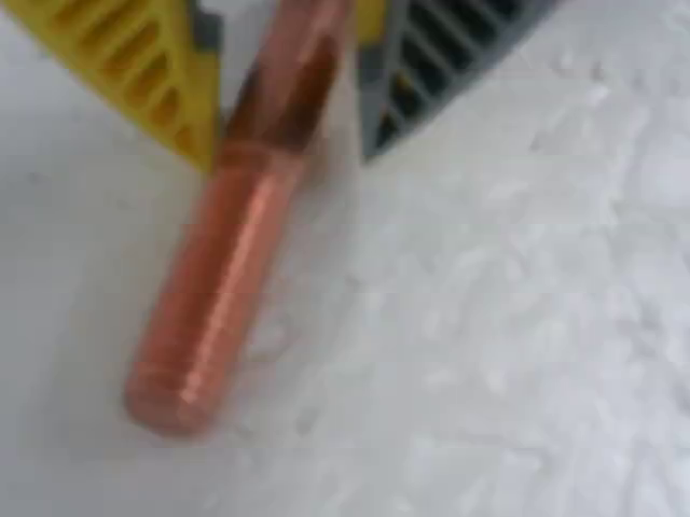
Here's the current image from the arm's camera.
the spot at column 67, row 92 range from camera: 11.5 cm.
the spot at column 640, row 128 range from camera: 11.3 cm.
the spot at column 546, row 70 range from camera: 11.4 cm.
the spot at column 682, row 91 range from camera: 11.3 cm.
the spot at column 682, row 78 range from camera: 11.3 cm.
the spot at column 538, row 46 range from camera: 11.3 cm.
